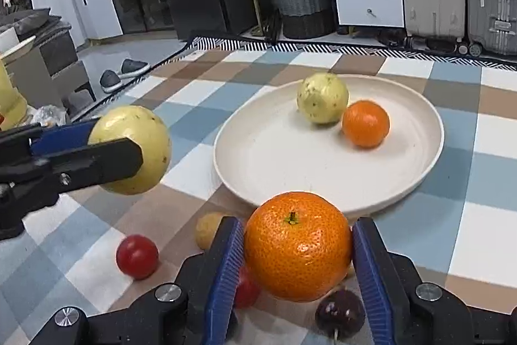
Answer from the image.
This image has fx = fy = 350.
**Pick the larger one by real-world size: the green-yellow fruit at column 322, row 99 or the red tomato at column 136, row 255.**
The green-yellow fruit

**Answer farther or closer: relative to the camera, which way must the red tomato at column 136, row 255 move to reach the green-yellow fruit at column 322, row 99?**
Farther

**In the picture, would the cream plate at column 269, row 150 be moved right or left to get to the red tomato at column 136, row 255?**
Left

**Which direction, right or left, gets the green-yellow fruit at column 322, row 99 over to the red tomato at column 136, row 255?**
Left

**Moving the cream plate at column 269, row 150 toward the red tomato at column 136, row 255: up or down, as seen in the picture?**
Down

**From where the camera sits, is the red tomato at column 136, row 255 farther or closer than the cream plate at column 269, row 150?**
Closer

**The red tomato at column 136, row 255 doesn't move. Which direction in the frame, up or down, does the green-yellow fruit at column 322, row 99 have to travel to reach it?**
Down

